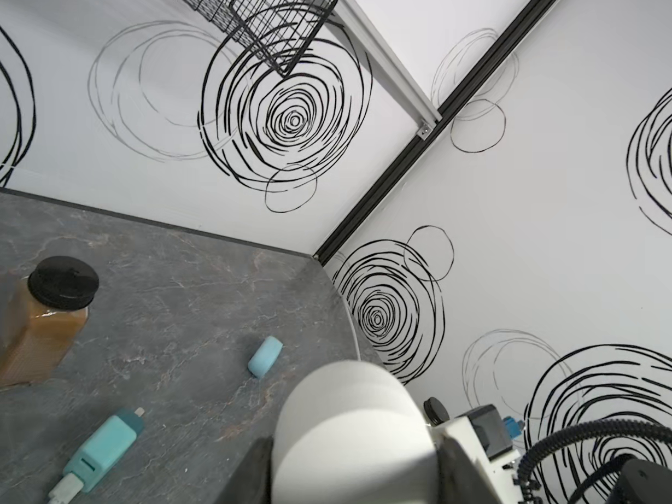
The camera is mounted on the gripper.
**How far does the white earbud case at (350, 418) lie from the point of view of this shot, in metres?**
0.082

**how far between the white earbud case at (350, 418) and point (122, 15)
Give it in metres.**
0.514

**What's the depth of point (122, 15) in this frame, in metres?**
0.427

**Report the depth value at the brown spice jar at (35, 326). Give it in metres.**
0.285

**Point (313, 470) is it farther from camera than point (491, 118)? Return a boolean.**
false

